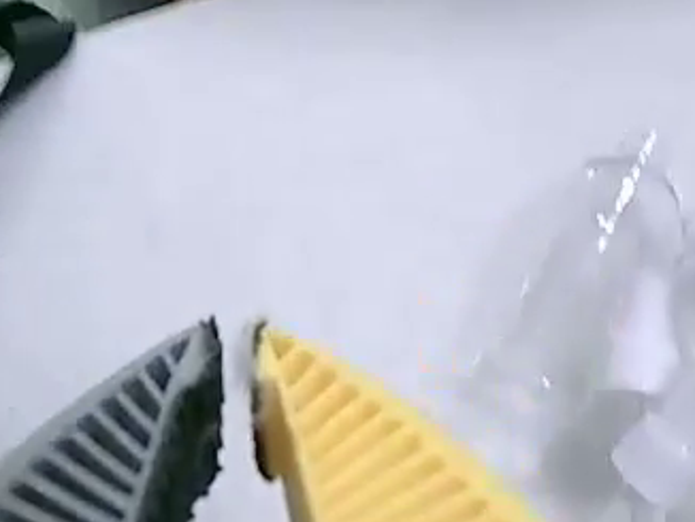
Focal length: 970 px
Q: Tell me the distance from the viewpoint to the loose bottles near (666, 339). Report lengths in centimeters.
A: It's about 31.4 cm away.
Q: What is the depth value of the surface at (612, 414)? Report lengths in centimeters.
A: Its depth is about 30.9 cm.
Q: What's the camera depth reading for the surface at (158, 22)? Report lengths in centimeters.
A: That's 42.0 cm.
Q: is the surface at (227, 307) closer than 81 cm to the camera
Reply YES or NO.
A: YES.
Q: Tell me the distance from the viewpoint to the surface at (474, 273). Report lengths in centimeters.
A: The surface at (474, 273) sits about 33.7 cm away.
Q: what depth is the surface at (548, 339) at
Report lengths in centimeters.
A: The surface at (548, 339) sits about 32.2 cm away.
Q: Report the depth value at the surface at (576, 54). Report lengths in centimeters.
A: Its depth is about 36.1 cm.
